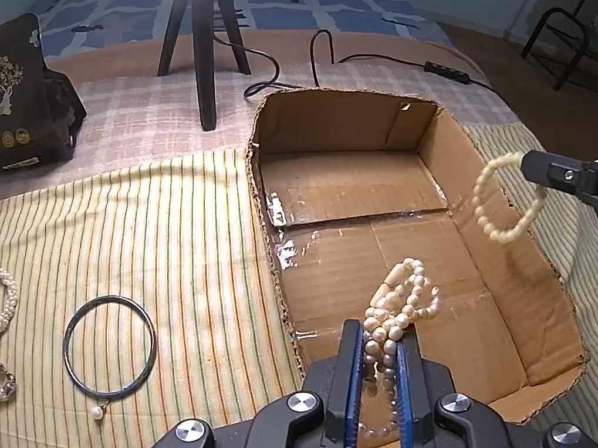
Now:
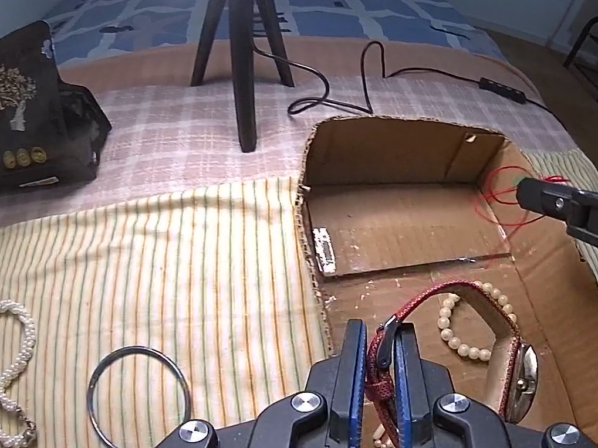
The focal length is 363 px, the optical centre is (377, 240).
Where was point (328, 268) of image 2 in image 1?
[277, 220]
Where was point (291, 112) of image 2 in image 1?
[247, 95]
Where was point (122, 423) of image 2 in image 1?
[95, 365]
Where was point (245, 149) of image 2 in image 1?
[206, 128]
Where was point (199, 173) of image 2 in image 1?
[165, 148]
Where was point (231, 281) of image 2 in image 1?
[193, 236]
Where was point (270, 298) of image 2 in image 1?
[227, 249]
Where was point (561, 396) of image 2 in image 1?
[504, 335]
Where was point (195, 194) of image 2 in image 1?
[161, 165]
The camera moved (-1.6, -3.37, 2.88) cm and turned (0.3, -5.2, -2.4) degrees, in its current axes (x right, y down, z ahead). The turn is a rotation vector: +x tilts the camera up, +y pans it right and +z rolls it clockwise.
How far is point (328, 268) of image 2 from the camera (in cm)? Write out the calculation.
In image 1: (277, 220)
Lens distortion: small
Without the rotation = (277, 220) rotated by (-0.3, 5.2, 2.4) degrees = (313, 219)
Parallax in y = 219 - 268 = -49 px
Pixels from centre = 219 - 240 = -21 px
Depth = (focal length * move down - pixels from centre * move ahead) / parallax = (363 * (-3.37) - (-21) * 2.88) / (-49) = (-1223.31 - (-60.48)) / (-49) = -1162.83 / (-49) = 23.7 cm
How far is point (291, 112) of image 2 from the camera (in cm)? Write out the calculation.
In image 1: (247, 95)
Lens distortion: too large to triangulate
Depth ≈ 32.7 cm
